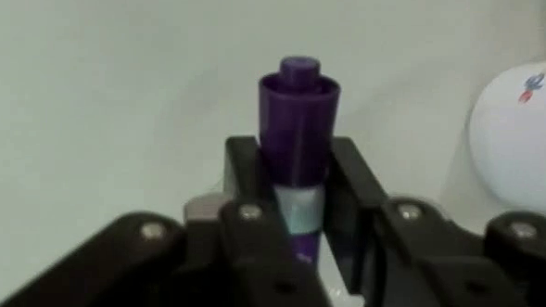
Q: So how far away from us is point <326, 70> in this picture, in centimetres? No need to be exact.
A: I'd say 43 centimetres.
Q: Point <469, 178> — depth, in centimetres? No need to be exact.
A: About 47 centimetres from the camera.
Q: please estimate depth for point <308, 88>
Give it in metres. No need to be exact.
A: Around 0.16 metres.
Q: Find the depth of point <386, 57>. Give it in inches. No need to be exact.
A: Roughly 17 inches from the viewpoint.
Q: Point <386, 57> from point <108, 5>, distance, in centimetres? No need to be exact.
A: Straight line: 18 centimetres.
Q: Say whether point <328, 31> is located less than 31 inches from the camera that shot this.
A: yes
